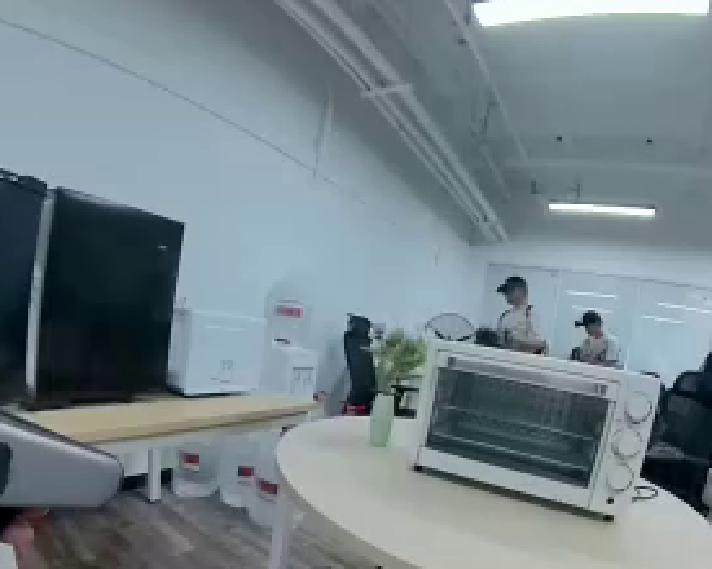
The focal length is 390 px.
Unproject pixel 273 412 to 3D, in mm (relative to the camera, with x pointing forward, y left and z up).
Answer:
(1170, 261, -397)

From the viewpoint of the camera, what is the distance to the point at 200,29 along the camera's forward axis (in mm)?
2163

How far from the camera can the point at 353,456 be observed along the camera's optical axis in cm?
82.6

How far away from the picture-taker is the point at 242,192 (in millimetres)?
2518

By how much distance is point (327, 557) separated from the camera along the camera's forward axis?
1.60 meters

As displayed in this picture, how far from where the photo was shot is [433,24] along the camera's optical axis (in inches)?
130.62

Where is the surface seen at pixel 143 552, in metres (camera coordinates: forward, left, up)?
(1.336, 0.952, -1.149)

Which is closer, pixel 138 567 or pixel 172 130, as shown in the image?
pixel 138 567

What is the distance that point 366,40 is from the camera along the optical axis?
2.57 m

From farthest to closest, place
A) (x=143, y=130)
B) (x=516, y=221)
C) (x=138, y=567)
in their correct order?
(x=516, y=221), (x=143, y=130), (x=138, y=567)

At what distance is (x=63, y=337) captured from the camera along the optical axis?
0.82 metres

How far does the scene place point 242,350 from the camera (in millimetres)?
1261

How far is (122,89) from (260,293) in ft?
4.90

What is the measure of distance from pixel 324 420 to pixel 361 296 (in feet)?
8.56

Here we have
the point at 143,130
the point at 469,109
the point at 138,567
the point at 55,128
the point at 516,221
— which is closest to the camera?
the point at 138,567

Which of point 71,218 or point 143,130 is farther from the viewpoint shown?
point 143,130

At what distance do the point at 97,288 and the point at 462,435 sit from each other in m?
0.94

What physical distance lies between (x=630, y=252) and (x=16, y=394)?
644.9 cm

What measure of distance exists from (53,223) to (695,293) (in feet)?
21.30

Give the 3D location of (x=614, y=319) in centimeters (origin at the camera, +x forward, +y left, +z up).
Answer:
(501.5, -361.2, -34.9)

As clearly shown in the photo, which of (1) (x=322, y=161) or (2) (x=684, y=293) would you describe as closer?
(1) (x=322, y=161)

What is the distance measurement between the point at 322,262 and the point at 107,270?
2.35m

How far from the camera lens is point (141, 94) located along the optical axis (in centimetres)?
189.6
